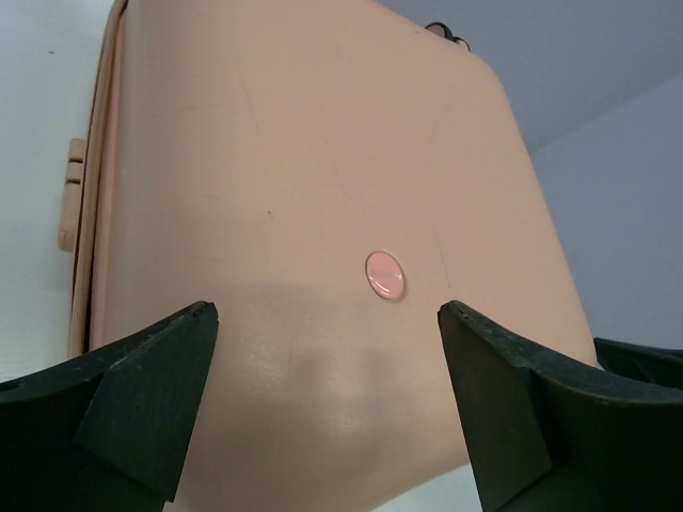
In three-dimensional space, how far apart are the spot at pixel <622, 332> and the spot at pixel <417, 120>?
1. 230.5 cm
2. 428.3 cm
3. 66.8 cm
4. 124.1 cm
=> 3
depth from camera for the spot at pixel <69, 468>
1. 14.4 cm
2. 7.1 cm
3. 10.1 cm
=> 2
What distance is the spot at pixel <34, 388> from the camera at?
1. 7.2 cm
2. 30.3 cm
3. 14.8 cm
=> 1
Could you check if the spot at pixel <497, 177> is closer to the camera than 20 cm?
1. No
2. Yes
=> 1
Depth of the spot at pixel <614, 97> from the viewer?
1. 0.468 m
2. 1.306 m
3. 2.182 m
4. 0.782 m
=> 4
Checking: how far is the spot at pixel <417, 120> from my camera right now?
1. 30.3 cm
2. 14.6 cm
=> 1
